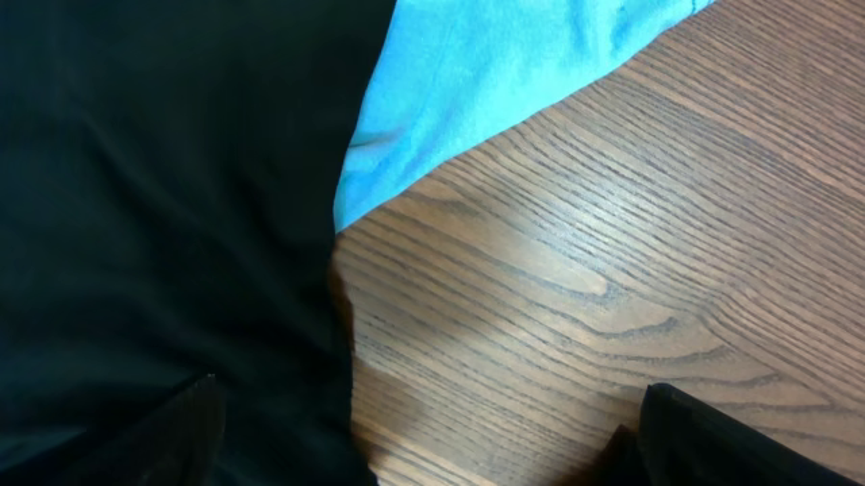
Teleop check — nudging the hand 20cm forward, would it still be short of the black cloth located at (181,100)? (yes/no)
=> no
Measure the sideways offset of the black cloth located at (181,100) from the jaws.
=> 4.4in left or so.
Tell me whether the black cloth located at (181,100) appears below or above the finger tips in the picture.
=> The black cloth located at (181,100) appears above the finger tips in the picture.
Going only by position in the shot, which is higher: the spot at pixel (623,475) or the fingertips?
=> In the shot, the fingertips appear higher than the spot at pixel (623,475).
